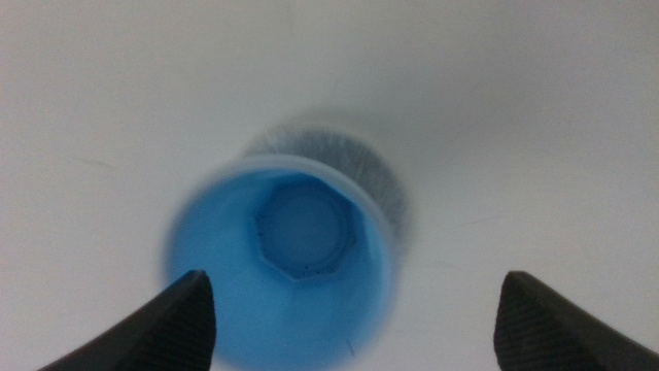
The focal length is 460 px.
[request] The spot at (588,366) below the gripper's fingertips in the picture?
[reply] Yes
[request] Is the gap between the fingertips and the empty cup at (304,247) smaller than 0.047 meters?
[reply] No
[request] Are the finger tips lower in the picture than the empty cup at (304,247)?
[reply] Yes
